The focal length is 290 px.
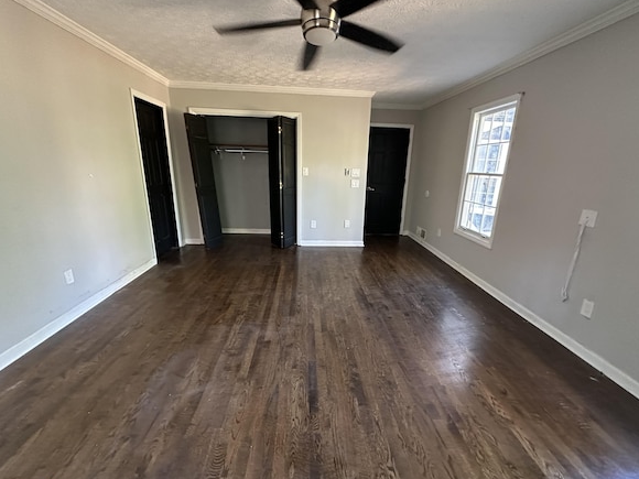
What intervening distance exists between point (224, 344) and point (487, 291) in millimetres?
2937

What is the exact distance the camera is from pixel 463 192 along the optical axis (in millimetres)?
4085

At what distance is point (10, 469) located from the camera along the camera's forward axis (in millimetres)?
1362

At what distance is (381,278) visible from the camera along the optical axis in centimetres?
379

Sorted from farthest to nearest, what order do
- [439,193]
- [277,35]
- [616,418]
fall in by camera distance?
[439,193]
[277,35]
[616,418]

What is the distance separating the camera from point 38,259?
7.59ft

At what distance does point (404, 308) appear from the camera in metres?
2.96

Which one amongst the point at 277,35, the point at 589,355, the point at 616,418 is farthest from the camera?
the point at 277,35

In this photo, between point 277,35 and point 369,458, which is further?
point 277,35

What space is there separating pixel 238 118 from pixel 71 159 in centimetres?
309

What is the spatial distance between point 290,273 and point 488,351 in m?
2.38

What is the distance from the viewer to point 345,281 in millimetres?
3651

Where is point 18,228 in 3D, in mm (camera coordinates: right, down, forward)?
(-2151, -77, 2155)

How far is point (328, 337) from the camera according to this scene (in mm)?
2454

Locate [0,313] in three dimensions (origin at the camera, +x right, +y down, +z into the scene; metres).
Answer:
(-2.16, 0.50, 2.04)

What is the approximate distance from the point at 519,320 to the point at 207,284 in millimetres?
3316

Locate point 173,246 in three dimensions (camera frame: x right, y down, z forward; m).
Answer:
(-2.37, 0.11, 4.84)

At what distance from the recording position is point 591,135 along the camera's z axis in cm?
223

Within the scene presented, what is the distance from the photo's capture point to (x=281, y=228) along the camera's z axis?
4.85 m

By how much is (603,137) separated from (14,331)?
4491mm

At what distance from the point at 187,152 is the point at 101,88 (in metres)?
1.68

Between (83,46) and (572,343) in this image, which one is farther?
(83,46)
